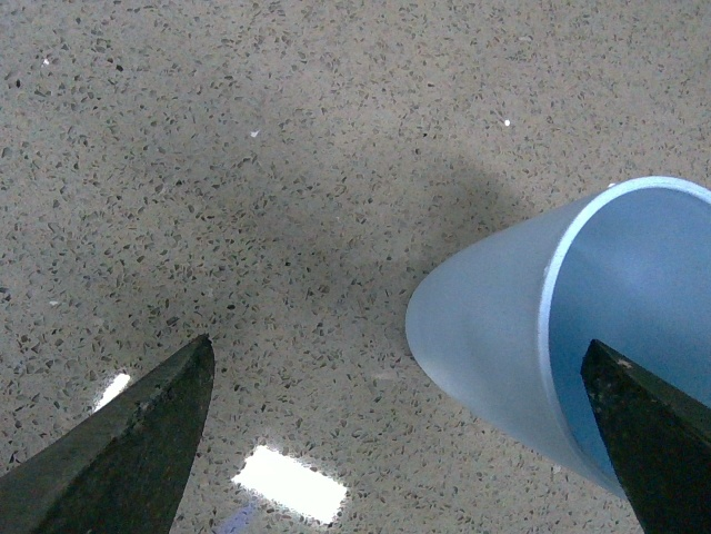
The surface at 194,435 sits 9.2 centimetres from the camera.
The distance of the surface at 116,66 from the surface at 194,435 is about 15.0 centimetres.
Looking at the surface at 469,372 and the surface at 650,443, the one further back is the surface at 469,372.
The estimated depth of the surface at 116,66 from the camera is 17.0 centimetres.
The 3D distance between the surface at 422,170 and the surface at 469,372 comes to 11.0 centimetres.
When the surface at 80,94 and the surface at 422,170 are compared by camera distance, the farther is the surface at 422,170.
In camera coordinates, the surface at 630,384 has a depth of 8.5 centimetres.
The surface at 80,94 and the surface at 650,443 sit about 20.4 centimetres from each other.
